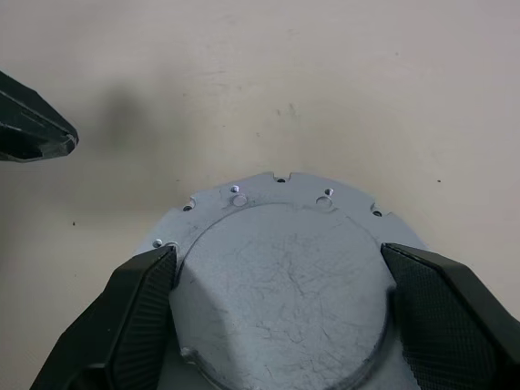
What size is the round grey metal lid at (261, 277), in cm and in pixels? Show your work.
Real span ≈ 6.7 cm
Opposite edges: (153, 232), (382, 329)
Apparent span = √((382 - 153)² + (329 - 232)²) = 249 px
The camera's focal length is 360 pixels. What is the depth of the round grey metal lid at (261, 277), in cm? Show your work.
Depth = focal length · real span / apparent span = 360 · 6.7 / 249 = 9.7 cm
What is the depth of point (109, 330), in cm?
6.2
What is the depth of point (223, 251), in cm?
9.8
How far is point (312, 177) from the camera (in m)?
0.11
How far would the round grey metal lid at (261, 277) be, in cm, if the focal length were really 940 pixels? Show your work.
Depth = focal length · real span / apparent span = 940 · 6.7 / 249 = 25.3 cm
